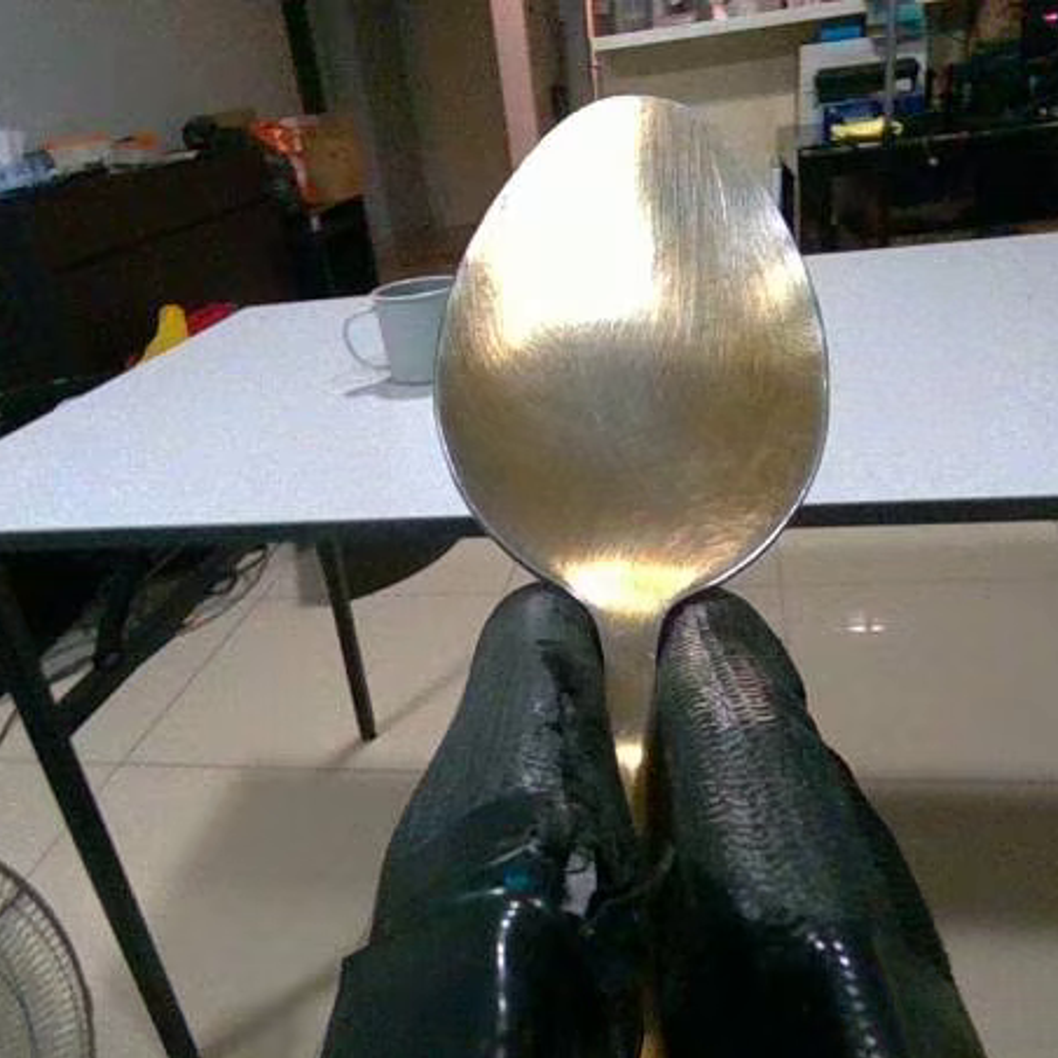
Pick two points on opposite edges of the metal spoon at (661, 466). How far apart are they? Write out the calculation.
Physical span ≈ 4.6 cm
Endpoints: (439, 356), (783, 527)
Span in the image = √((783 − 439)² + (527 − 356)²) = 384 px
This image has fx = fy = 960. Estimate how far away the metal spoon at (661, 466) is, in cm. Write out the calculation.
Depth = focal length × physical span ÷ span in the image = 960 × 4.6 ÷ 384 = 11.5 cm
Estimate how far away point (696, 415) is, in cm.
10.7
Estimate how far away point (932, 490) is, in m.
0.468
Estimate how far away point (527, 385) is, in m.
0.113
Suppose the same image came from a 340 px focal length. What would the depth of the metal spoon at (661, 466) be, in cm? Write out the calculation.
Depth = focal length × physical span ÷ span in the image = 340 × 4.6 ÷ 384 = 4.1 cm
